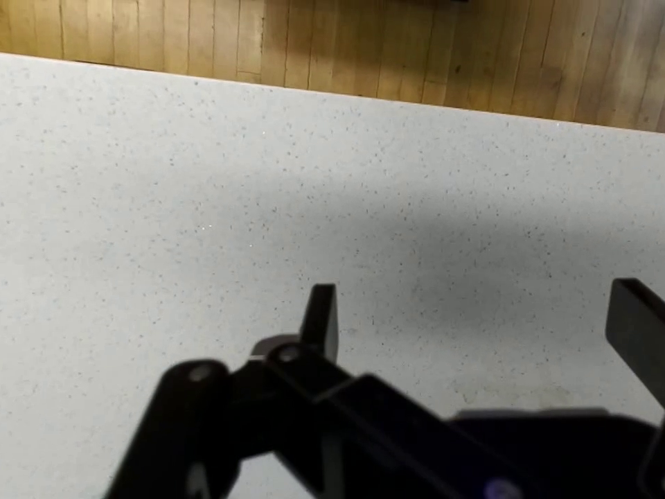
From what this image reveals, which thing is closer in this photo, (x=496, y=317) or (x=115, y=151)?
(x=115, y=151)

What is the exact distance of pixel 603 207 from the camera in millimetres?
479

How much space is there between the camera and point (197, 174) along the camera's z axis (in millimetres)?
476

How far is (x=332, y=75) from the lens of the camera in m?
1.25

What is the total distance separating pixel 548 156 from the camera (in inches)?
18.30

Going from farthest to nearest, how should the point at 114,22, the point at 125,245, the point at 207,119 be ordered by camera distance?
the point at 114,22 > the point at 125,245 > the point at 207,119

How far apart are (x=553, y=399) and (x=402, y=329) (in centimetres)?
19.3

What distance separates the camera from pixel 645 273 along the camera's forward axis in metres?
0.50

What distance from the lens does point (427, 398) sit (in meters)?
0.54

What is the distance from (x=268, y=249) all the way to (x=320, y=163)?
9.7cm

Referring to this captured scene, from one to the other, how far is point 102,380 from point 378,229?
32.0 centimetres

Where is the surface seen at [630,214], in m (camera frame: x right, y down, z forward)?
(0.297, -0.035, 0.480)

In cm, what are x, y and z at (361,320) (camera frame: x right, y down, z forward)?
(3.0, 7.3, 51.7)

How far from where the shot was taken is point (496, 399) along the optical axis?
21.43 inches

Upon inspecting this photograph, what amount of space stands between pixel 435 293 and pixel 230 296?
0.20m

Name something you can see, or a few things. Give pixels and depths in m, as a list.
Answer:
- white counter [137,208]: 0.485 m

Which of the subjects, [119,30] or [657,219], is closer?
[657,219]

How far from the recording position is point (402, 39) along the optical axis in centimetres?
121.8
